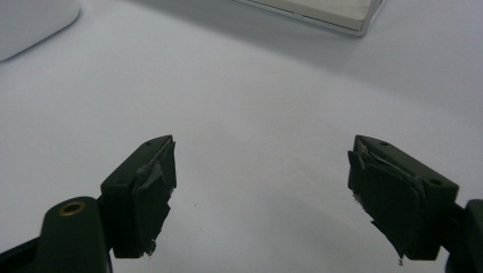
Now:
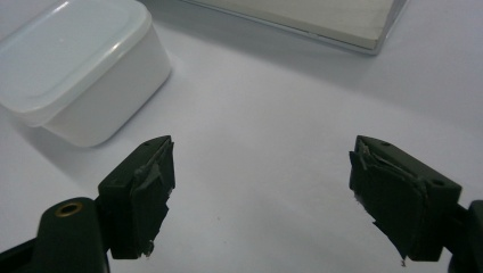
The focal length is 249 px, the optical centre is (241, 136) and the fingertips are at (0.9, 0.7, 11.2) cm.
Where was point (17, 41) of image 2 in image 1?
out of view
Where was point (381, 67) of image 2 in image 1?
[367, 50]
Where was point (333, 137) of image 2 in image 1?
[321, 125]
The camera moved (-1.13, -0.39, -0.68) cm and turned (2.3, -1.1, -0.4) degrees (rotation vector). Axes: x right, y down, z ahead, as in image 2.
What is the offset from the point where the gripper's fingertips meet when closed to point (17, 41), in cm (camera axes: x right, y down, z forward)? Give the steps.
Same point in image 1: out of view, so can't triangulate
Estimated depth: about 20.1 cm
Right of the camera = (x - centre x) * depth / focal length = (17 - 241) * 20.1 / 249 = -18.1 cm
Down from the camera = (y - centre y) * depth / focal length = (41 - 136) * 20.1 / 249 = -7.7 cm
Offset = (right, down, depth) - fingertips = (-18.1, -7.7, 20.1) - (0.9, 0.7, 11.2) = (-19.0, -8.4, 8.9) cm
Between the fingers? no
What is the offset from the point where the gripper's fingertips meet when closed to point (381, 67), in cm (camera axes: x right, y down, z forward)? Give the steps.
Same point in image 1: (367, 50)
Lens distortion: small
Corrected for the turn = (367, 50) rotated by (-2.3, 1.1, 0.4) degrees = (372, 61)
Disparity in x = 372 - 381 = -9 px, too small to triangulate
Estimated depth: about 20.9 cm
Right of the camera = (x - centre x) * depth / focal length = (381 - 241) * 20.9 / 249 = 11.8 cm
Down from the camera = (y - centre y) * depth / focal length = (67 - 136) * 20.9 / 249 = -5.8 cm
Offset = (right, down, depth) - fingertips = (11.8, -5.8, 20.9) - (0.9, 0.7, 11.2) = (10.9, -6.5, 9.7) cm
Between the fingers? no
